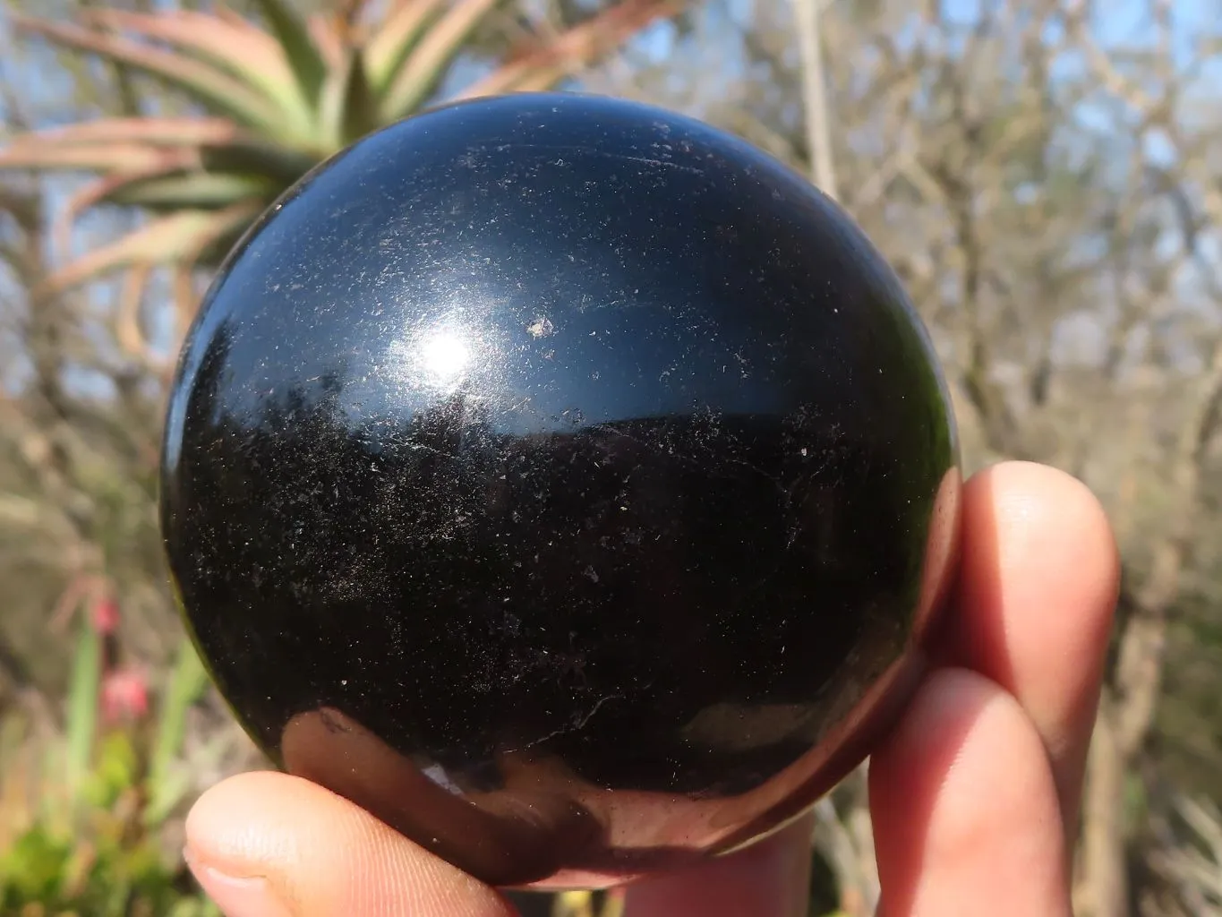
So how far away from us is the point at 417,441 in this picture (mm)? Use a full sentence. From the viewpoint of this photo, the point at 417,441 is 129 millimeters away.
Estimate the true distance between the black tourmaline sphere at 559,485 and the point at 824,587. Give it in mm. Use a full sentence. As the crow flies, the black tourmaline sphere at 559,485 to the point at 824,587 is 26 millimeters.
depth from camera for the black tourmaline sphere at 559,485
Give it in mm. Use a full sentence. From the lens, the black tourmaline sphere at 559,485 is about 127 millimeters away.
Distance of the point at 790,499 from the lens (mm)? Use a full sentence. The point at 790,499 lies at roughly 131 millimeters from the camera.
Is the point at 609,244 less than 260 millimeters out from the lens? (yes/no) Yes.
Need depth of the point at 824,587 from the camera. Give it in mm. Use a full sentence. From where the picture was taken, the point at 824,587 is about 133 millimeters away.
